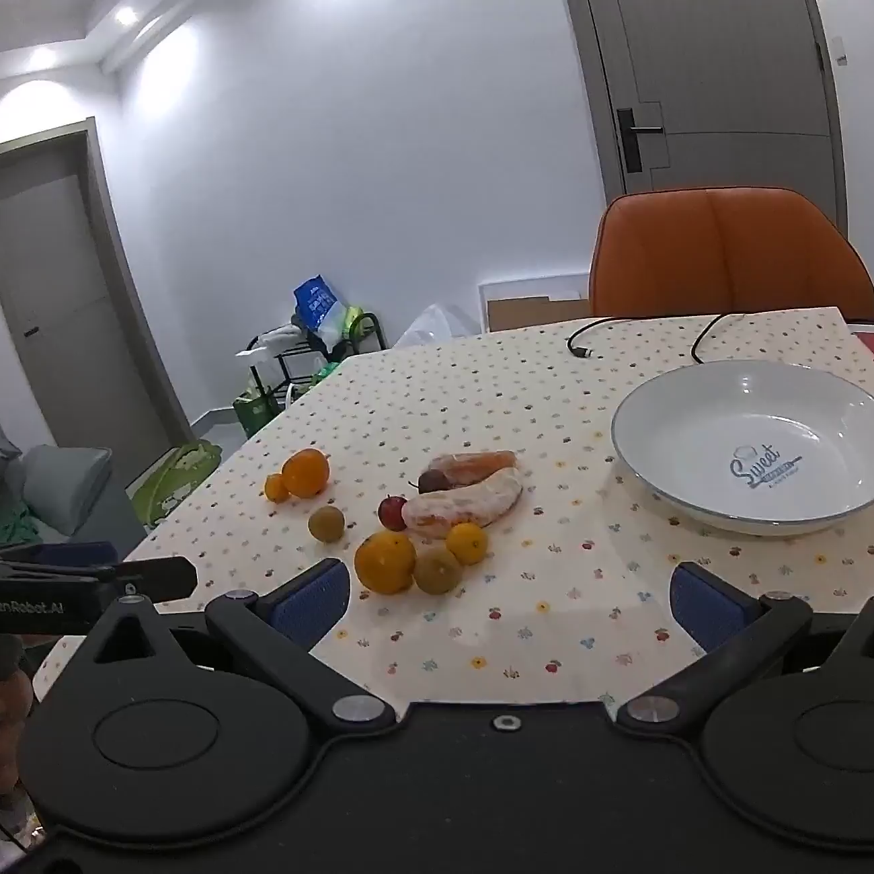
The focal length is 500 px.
Making a two-panel strip of the brown fruit near (438, 571) and the small orange near (304, 471) arranged as they are in the photo, which panel goes on the right, the small orange near (304, 471) or the brown fruit near (438, 571)?
the brown fruit

Rotate the picture so its right edge becomes the top. Is the brown fruit near (438, 571) now below or above the small orange near (304, 471)?
above

If air were blown at the white plate near (760, 447) from the photo's middle outward, which way would the white plate near (760, 447) be pushed, right or left?
right

